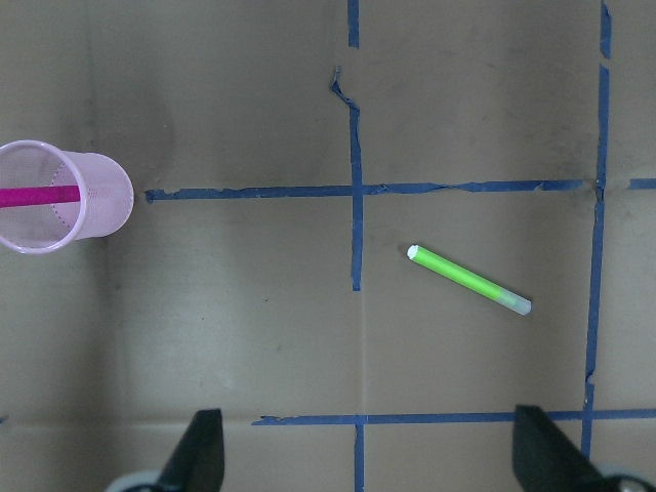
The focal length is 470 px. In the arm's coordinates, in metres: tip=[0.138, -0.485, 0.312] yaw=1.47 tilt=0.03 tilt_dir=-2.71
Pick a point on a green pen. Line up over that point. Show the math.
Green pen: at (420, 255)
Spot straight below the gripper: (348, 283)
Gap right in the picture ≈ 0.071 m
Gap up in the picture ≈ 0.028 m
Picture right, in the arm's axes = (cos(yaw), sin(yaw)) = (cos(1.47), sin(1.47)) = (0.101, 0.995)
Picture up, in the arm's axes = (-sin(yaw), cos(yaw)) = (-0.995, 0.101)
Move = gap right × picture right + gap up × picture up = 0.071 × (0.101, 0.995) + 0.028 × (-0.995, 0.101) = (-0.021, 0.073) m
Goal = tip + move = (0.138, -0.485) + (-0.021, 0.073) = (0.117, -0.412) m
Length of the move = √((-0.021)² + 0.073²) = 0.076 m
Already lined up (within 0.02 m)? 0.076 ≥ 0.02, so no
